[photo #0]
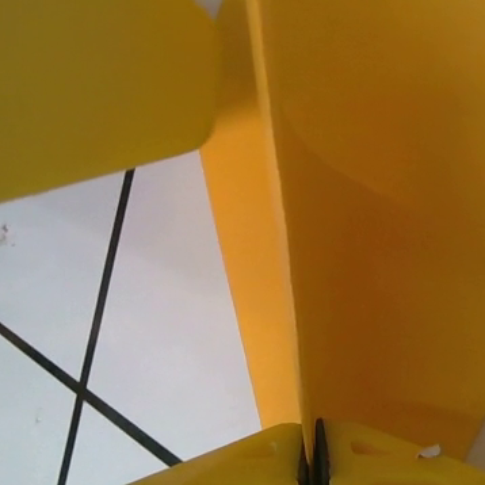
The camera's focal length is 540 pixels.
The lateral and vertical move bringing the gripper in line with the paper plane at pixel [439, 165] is 20mm to the right and 46mm up.
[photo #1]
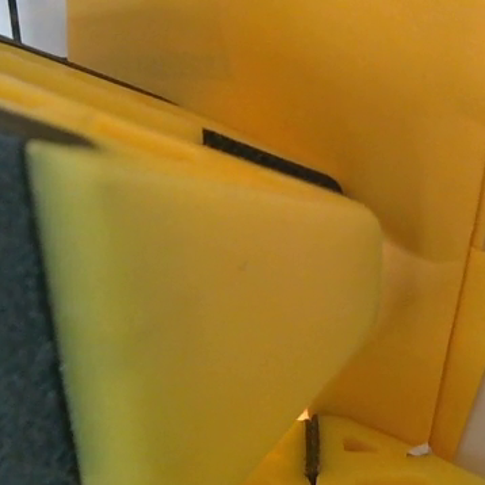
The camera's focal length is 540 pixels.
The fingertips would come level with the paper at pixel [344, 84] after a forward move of 8mm.
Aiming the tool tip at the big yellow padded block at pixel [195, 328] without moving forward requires 10mm to the left and 50mm up.
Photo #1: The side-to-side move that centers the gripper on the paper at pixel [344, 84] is 4mm to the right.
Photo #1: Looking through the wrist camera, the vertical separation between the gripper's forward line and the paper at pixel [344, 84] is 60mm up.
